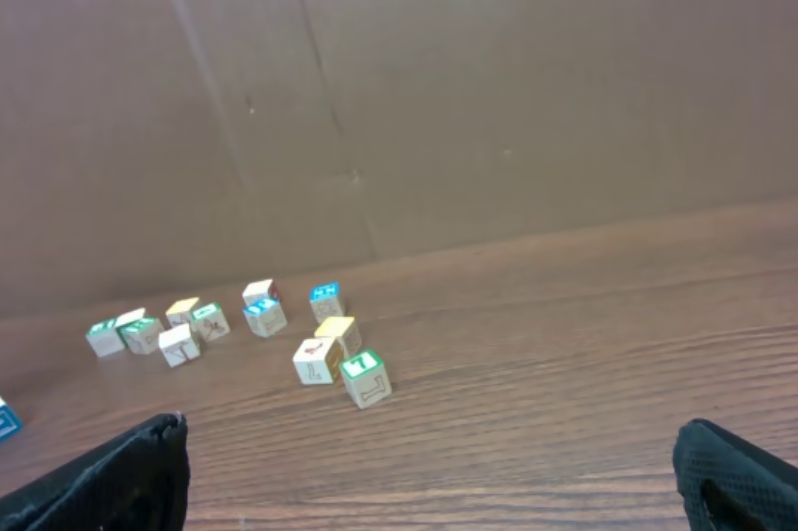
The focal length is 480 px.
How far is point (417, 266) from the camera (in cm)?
60.9
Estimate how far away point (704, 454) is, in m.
0.09
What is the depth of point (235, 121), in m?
0.58
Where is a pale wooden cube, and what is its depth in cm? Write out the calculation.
Pixel: (176, 341)
Opposite edges: (170, 328), (186, 360)
Size in pixels = sqrt((186 - 170)^2 + (360 - 328)^2) = 36 px
Physical size: about 3.8 cm
Depth = focal length * physical size / size in pixels = 480 * 3.8 / 36 = 50.7 cm
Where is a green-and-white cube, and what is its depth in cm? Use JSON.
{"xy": [103, 336], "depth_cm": 55.1}
